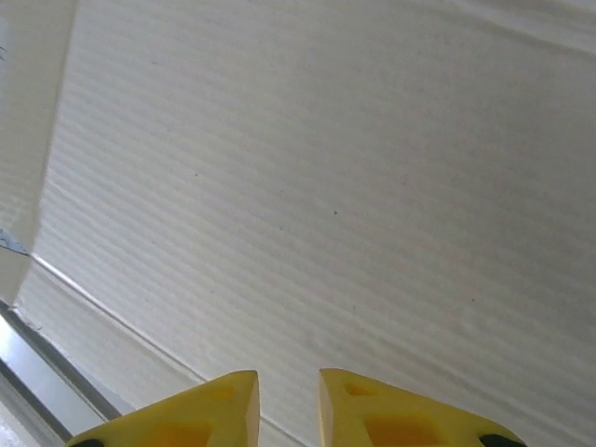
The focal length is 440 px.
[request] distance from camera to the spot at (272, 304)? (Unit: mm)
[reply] ~131 mm
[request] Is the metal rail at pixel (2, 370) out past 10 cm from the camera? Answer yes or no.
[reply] Yes
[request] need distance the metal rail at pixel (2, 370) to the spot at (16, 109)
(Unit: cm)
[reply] ~11.7 cm
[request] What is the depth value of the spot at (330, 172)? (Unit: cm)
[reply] ~11.8 cm
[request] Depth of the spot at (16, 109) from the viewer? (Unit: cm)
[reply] ~16.2 cm
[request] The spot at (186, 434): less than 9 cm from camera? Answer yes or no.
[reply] Yes
